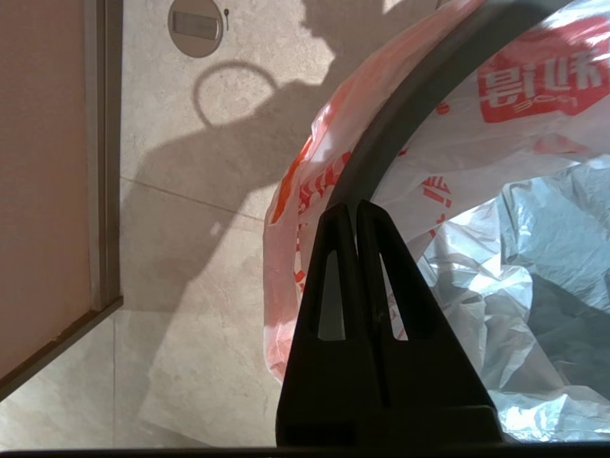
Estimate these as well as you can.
Prompt: distance camera point (15, 311)
Tell me briefly.
Response: It's roughly 421 millimetres from the lens.

Prompt: Which of point (203, 367) and point (251, 113) is at the greater distance from the camera? Tell me briefly.
Response: Point (203, 367) is more distant.

Prompt: I'd like to know the distance between point (251, 113) and point (17, 259). Tell me briefly.
Response: Roughly 274 millimetres in a straight line.

Prompt: I'd like the distance from the camera to point (2, 356). Tell me briefly.
Response: 421 millimetres from the camera.

Prompt: Q: distance between point (166, 93) and point (203, 367)? Tell me briefly.
Response: Just about 371 millimetres.

Prompt: how far away is point (166, 93) from the camera in this shot
Tell me briefly.
Response: Maybe 457 millimetres.

Prompt: What depth does the camera see point (112, 211) at? Tell me briefly.
Response: About 519 millimetres.

Prompt: Camera distance of point (17, 259)? Tell me briefly.
Response: It's 404 millimetres away.

